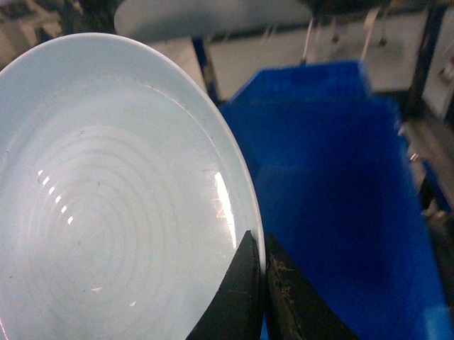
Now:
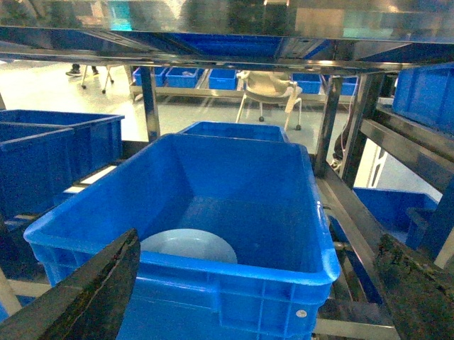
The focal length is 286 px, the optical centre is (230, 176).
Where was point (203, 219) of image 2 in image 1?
[271, 198]
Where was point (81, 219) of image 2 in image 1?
hidden
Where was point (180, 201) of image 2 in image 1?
hidden
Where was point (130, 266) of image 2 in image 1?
on the gripper
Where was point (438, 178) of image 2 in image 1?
out of view
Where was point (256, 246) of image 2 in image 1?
[334, 232]
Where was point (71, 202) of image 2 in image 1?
hidden
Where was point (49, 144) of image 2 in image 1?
hidden
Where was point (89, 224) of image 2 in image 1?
hidden
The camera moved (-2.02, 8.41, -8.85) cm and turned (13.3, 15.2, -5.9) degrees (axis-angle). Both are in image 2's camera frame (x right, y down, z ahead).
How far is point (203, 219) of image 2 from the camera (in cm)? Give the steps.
In image 1: (271, 198)
Lens distortion: small
Corrected for the turn = (271, 198) rotated by (-13.3, -15.2, 5.9) degrees = (188, 268)
Shift in y = 268 − 219 = 49 px
Pixels from centre = 268 − 176 = 92 px
Depth = (focal length × move down − pixels from centre × move ahead) ÷ shift = (286 × 8.41 − 92 × (-8.85)) ÷ 49 = (2405.26 − (-814.2)) ÷ 49 = 3219.46 ÷ 49 = 65.7 cm
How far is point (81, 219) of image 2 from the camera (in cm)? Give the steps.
In image 1: hidden, so can't triangulate
Depth ≈ 37.5 cm
